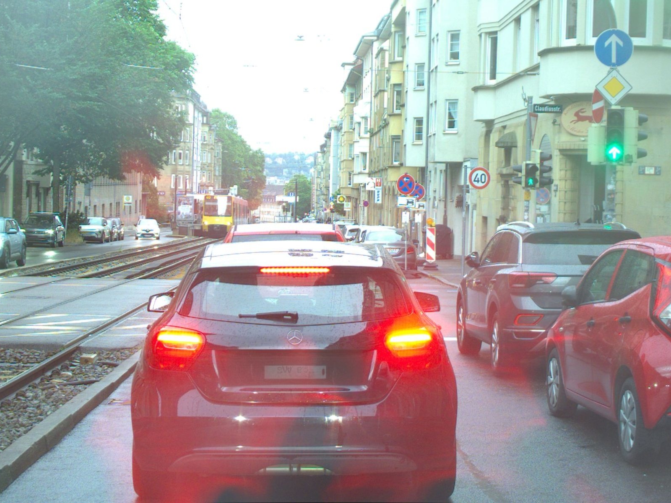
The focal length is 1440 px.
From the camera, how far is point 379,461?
734 cm

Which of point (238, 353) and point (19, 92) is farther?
point (19, 92)

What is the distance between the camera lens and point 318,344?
7.43m

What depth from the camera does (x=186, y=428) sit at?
7379 mm

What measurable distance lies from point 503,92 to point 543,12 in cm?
687

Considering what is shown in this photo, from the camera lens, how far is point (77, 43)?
55.8 m

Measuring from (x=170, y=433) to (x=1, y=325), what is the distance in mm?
12672

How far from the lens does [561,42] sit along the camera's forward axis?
35728mm

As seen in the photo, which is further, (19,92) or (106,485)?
(19,92)

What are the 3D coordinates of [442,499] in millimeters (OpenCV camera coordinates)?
(559, 1287, 7532)

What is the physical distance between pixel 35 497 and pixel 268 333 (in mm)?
1721

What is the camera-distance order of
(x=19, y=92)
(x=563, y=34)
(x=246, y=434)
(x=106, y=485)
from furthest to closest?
(x=19, y=92), (x=563, y=34), (x=106, y=485), (x=246, y=434)

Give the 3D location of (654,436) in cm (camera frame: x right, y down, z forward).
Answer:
(197, 113, 889)

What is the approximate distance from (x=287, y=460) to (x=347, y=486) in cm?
34

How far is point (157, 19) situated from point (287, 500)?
7249 cm

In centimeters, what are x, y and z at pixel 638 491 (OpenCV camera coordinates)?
(184, 144, 874)

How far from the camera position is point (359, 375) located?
7.38m

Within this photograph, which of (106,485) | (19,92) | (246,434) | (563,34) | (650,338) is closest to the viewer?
(246,434)

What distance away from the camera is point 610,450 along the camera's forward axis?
9227 millimetres

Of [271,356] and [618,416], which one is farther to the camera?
[618,416]

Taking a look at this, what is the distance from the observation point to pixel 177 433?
7390 millimetres

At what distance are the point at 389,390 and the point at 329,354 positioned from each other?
1.17ft

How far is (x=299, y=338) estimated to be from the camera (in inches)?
291
